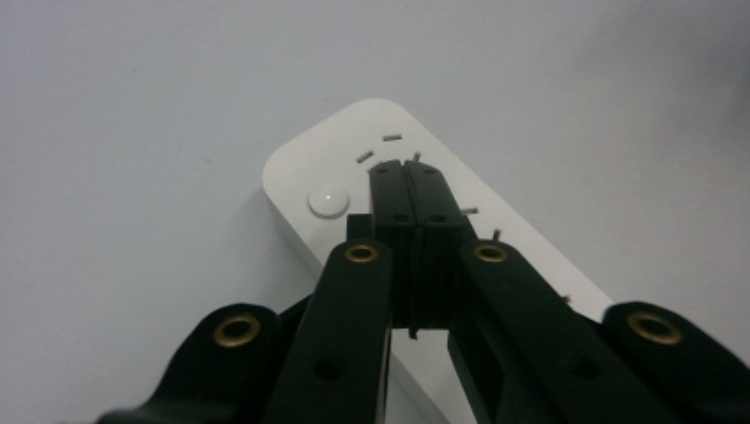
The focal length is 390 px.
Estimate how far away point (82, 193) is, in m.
0.177
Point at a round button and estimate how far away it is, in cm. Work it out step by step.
Position in the image: (326, 198)
Endpoints: (308, 200), (347, 200)
Size in pixels = 347 − 308 = 39 px
Physical size ≈ 1.4 cm
Depth = focal length × physical size ÷ size in pixels = 390 × 1.4 ÷ 39 = 14.0 cm
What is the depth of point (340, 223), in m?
0.140
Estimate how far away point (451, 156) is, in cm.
15.4
